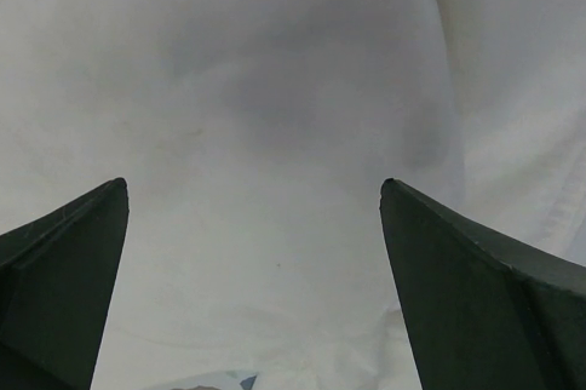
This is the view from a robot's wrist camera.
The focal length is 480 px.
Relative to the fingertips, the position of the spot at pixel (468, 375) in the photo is lower.
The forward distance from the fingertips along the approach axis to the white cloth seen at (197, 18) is 0.059 metres.
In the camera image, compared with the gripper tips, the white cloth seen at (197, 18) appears higher.
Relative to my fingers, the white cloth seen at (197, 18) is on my left.
